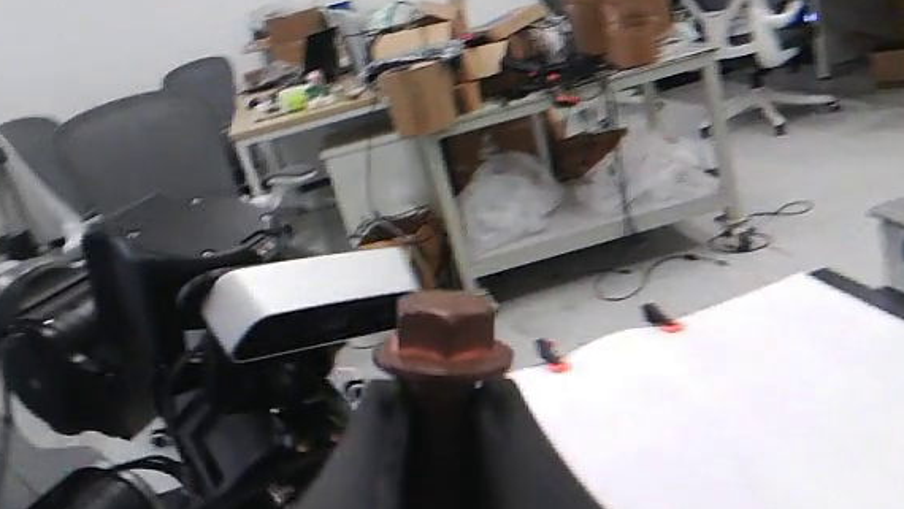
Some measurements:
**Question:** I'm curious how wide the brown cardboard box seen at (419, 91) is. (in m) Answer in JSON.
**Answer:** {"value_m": 0.19}

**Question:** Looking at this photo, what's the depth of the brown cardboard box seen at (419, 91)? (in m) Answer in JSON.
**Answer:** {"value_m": 2.28}

